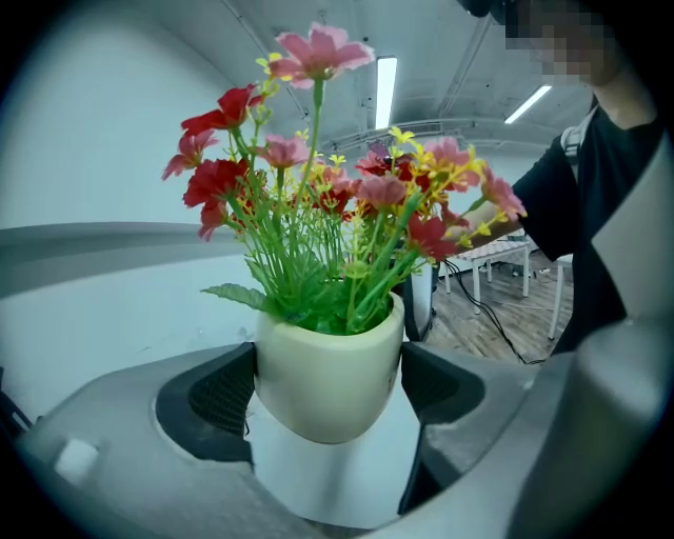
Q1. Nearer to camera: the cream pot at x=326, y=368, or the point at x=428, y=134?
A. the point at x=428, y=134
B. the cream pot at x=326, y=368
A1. B. the cream pot at x=326, y=368

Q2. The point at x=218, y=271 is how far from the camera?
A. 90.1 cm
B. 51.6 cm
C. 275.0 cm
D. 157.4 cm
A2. A. 90.1 cm

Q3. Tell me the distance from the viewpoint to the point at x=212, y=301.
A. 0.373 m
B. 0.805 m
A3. B. 0.805 m

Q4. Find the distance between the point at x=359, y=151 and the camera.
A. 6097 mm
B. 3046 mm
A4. B. 3046 mm

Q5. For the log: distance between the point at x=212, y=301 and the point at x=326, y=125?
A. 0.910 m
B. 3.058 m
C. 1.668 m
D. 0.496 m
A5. B. 3.058 m

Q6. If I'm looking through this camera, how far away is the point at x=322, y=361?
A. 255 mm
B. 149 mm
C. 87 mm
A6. C. 87 mm

